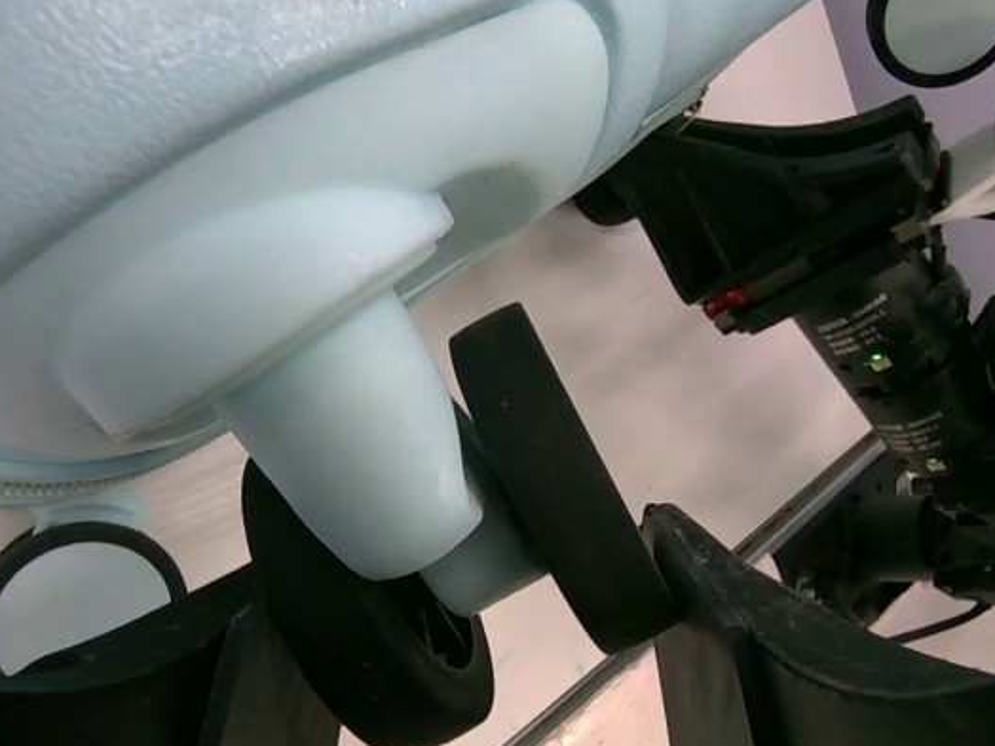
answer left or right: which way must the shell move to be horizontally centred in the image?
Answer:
Right.
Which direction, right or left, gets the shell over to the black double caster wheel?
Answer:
Right.
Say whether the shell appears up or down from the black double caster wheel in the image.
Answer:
Up.
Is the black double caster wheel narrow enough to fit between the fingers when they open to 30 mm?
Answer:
Yes.
